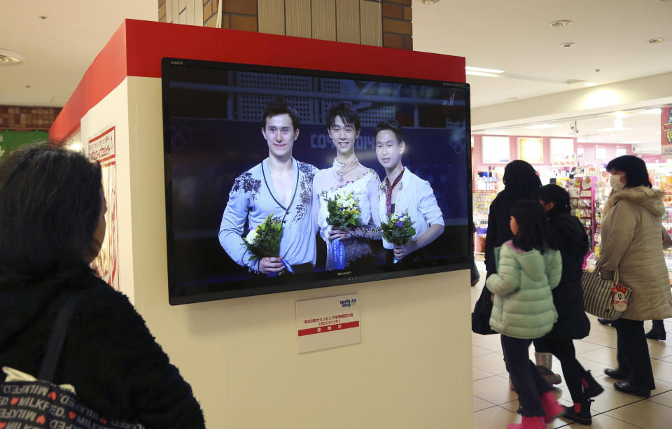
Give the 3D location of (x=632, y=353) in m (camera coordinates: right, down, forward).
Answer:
(2.11, 0.99, 3.82)

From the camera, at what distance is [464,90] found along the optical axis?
253cm

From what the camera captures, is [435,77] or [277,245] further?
[435,77]

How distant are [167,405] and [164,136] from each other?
1000 millimetres

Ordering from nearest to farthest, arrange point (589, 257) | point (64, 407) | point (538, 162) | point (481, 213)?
1. point (64, 407)
2. point (589, 257)
3. point (481, 213)
4. point (538, 162)

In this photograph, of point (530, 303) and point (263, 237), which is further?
point (530, 303)

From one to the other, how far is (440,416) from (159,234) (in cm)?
162

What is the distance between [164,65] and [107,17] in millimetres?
3426

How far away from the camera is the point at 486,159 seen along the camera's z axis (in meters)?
14.6

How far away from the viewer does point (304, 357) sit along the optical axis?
7.55 ft

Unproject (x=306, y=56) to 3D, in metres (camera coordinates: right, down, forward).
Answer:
(-0.12, -0.66, 2.24)

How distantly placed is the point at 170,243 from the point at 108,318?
78cm

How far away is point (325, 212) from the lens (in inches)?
87.2

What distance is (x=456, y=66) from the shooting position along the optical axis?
8.64 ft

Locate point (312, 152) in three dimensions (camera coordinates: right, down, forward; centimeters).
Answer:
(-10, -25, 218)

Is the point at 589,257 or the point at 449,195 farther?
the point at 589,257

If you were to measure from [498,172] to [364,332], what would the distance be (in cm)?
1213

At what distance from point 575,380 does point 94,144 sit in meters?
3.08

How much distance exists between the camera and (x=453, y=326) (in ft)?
8.82

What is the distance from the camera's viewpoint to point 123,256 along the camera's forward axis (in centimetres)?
209

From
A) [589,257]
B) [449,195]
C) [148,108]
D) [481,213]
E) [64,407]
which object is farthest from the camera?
[481,213]

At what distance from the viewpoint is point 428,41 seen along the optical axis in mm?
6027

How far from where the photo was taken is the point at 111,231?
232 centimetres
